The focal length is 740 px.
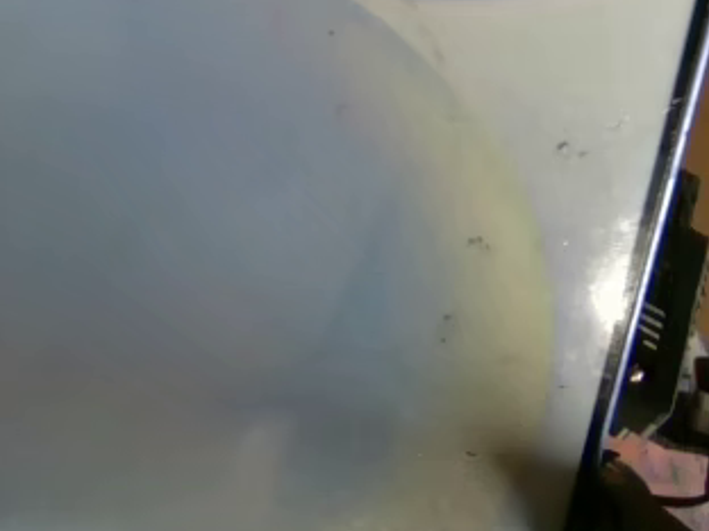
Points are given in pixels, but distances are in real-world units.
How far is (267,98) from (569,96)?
0.092 feet

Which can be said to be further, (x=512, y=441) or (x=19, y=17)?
(x=512, y=441)

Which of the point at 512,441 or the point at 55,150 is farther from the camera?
the point at 512,441

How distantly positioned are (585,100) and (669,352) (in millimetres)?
285

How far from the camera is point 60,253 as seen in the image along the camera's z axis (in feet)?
0.232

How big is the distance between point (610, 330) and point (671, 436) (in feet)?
1.084

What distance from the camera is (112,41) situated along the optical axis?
0.064 metres

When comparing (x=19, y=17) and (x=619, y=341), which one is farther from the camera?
(x=619, y=341)

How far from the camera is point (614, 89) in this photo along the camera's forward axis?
0.072 metres

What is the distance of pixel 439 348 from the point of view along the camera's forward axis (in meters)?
0.082

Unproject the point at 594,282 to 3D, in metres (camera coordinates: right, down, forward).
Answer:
(0.024, 0.002, 0.080)

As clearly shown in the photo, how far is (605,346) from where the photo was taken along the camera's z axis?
84 millimetres

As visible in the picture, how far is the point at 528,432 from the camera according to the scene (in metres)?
0.088

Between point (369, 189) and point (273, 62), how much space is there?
0.016 m

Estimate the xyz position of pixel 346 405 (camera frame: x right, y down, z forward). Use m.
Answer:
(-0.001, 0.016, 0.084)

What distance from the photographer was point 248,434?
84mm

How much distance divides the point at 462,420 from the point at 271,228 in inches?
1.26

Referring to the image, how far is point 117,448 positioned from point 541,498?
0.051 meters

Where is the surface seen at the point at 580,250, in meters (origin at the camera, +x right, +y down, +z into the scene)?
(0.022, -0.002, 0.078)

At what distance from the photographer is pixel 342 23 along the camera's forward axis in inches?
2.63

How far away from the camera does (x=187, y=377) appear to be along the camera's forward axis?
7.9 centimetres
